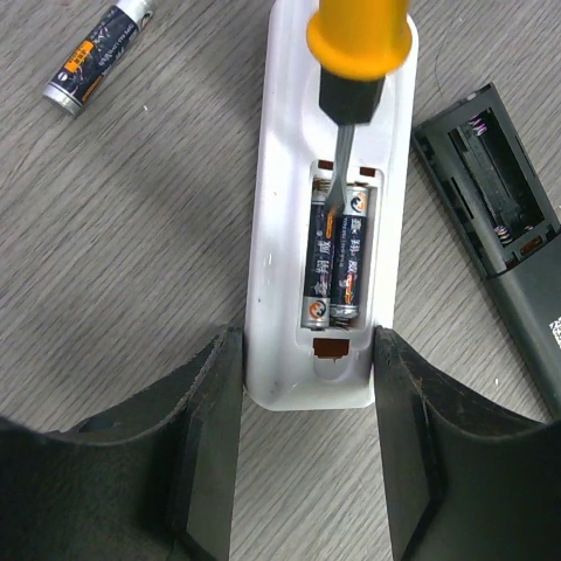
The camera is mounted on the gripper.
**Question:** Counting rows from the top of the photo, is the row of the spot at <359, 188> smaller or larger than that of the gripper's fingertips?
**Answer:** smaller

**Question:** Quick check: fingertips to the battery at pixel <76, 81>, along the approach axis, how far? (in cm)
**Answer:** around 4.7 cm

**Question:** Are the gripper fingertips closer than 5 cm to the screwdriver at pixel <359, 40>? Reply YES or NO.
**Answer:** NO

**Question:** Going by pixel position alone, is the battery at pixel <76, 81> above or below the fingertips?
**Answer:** above

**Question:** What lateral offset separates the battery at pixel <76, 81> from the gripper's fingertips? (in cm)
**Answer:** left by 6.6 cm

